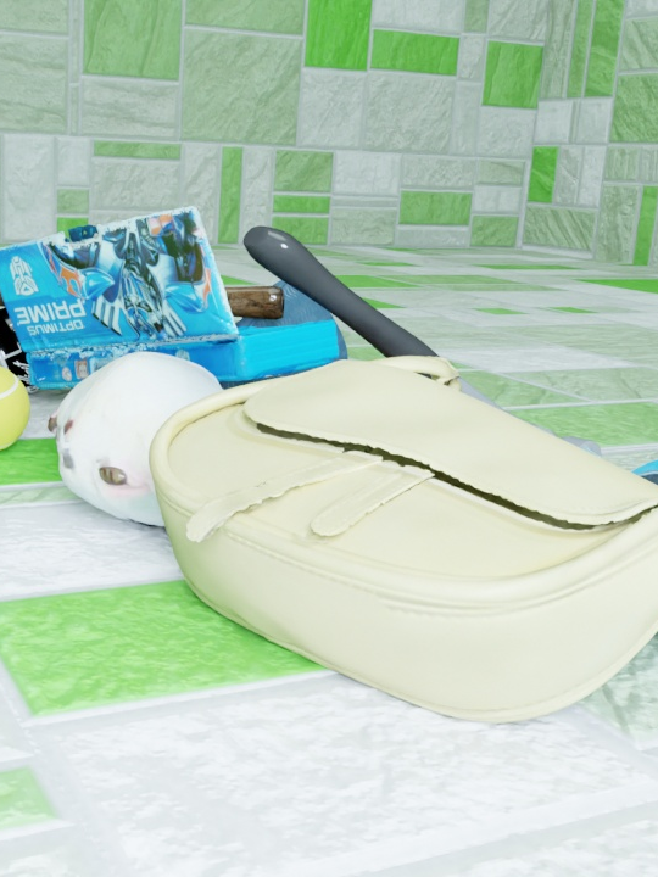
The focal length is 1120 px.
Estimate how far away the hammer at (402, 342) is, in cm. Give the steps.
Opposite edges: (260, 227), (593, 452)
Physical size parallel to the image plane: about 28.0 cm
Size in the image = sqrt((593 - 260)^2 + (452 - 227)^2) = 402 px
Distance from the camera = focal length * physical size / size in the image = 1120 * 28.0 / 402 = 78.0 cm
